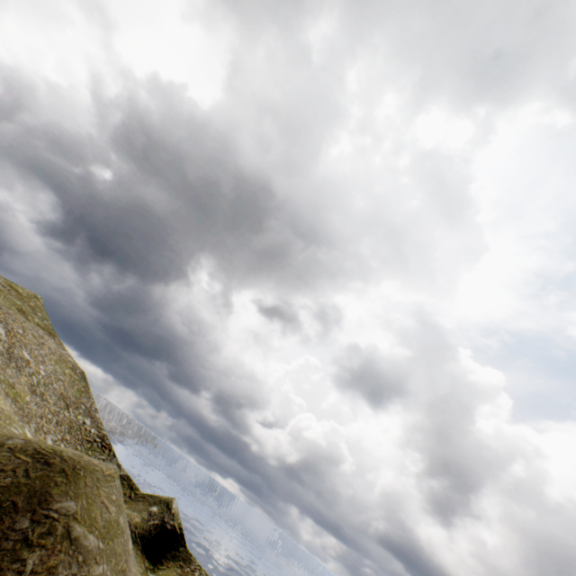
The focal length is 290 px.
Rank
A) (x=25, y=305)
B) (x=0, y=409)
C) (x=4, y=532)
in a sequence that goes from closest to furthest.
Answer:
(x=4, y=532) < (x=0, y=409) < (x=25, y=305)

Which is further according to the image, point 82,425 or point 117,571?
point 82,425

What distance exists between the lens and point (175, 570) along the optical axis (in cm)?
3050

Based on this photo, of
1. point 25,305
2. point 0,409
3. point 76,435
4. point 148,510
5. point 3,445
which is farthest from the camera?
point 25,305

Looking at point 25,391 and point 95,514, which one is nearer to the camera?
point 95,514

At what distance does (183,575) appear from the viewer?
30.3 m

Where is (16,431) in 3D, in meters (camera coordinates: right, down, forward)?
(-23.16, 12.25, 24.58)

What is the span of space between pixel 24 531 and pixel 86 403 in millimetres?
38150

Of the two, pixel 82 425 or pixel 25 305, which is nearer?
pixel 82 425

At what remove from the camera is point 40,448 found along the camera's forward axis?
1902 centimetres

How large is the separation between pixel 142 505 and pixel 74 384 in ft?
78.2

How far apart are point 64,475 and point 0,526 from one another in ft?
12.0

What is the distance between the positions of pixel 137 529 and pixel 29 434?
1547cm

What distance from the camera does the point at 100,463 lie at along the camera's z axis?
68.2ft

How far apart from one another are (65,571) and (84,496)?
416 cm

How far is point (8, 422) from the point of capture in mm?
24859

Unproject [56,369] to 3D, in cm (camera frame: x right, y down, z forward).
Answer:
(-3576, 1257, 4444)

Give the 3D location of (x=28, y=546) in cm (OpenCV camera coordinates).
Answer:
(-1246, 1242, 1382)

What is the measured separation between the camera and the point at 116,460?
4144 cm

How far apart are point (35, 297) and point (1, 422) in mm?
55788

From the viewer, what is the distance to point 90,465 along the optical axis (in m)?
19.7

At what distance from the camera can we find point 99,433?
4341cm

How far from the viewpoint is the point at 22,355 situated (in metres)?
37.7
